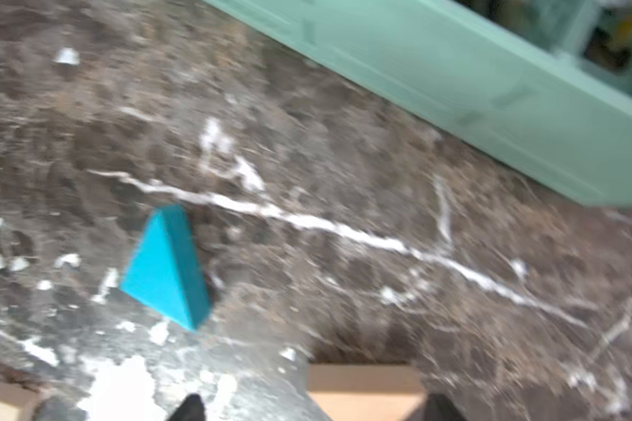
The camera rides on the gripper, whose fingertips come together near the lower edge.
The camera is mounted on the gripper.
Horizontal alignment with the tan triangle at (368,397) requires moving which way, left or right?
right
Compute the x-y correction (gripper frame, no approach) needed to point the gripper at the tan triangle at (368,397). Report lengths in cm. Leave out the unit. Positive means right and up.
(2.5, -6.2)
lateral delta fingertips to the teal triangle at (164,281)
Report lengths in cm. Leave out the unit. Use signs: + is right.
-7.0
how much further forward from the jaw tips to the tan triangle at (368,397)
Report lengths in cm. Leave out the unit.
5.3
